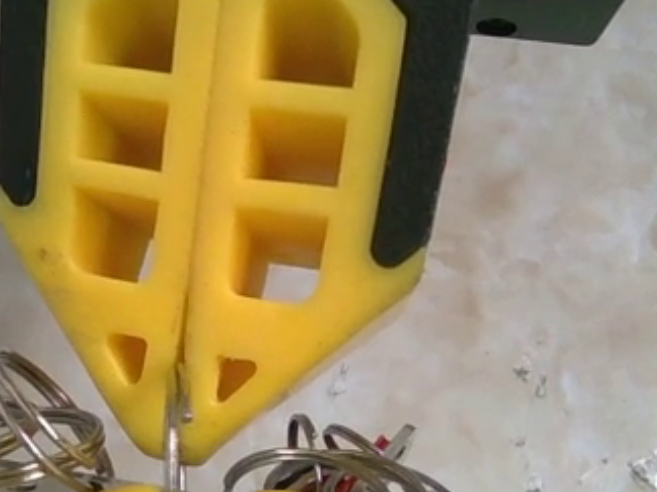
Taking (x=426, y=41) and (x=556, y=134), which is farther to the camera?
(x=556, y=134)

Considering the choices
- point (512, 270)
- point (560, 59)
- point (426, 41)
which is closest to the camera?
point (426, 41)

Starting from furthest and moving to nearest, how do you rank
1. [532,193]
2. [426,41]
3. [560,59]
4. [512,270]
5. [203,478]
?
1. [560,59]
2. [532,193]
3. [512,270]
4. [203,478]
5. [426,41]

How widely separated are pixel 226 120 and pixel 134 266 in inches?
1.27

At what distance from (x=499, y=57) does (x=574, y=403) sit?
0.627 feet

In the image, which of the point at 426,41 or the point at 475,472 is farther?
the point at 475,472

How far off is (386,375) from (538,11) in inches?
8.24

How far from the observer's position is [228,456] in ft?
0.982

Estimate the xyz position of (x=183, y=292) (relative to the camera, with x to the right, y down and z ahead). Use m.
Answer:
(-0.017, 0.005, 0.091)

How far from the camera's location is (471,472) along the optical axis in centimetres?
30.2

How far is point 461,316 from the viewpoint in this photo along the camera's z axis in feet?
1.111

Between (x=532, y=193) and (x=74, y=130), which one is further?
(x=532, y=193)

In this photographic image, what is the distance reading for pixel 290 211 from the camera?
88 millimetres

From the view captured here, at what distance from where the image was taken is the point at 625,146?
0.395 metres

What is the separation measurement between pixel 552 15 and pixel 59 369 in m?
0.248

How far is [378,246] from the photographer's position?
88 millimetres

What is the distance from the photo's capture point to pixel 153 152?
0.100 metres

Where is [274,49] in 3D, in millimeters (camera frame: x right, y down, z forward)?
(-6, -22, 91)

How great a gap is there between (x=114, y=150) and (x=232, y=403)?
1.37 inches

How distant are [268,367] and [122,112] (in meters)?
0.034

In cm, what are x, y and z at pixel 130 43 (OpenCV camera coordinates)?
(-2.4, -2.5, 9.6)

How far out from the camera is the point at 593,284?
0.351m

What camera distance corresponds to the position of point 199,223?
0.293 feet
